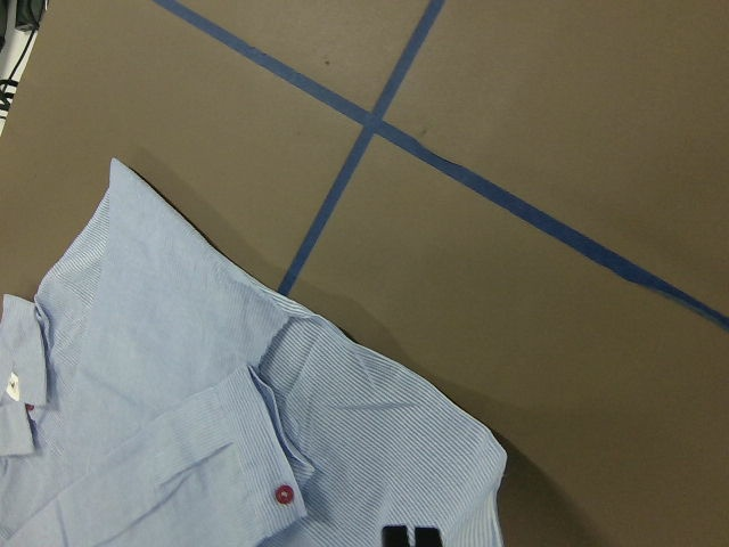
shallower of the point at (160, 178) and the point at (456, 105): The point at (456, 105)
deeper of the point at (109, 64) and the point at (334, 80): The point at (109, 64)
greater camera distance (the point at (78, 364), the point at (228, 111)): The point at (78, 364)
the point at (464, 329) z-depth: 33.7 cm
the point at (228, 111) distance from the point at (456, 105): 19.2 cm
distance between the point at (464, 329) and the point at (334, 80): 20.3 cm
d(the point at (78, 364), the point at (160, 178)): 19.9 cm
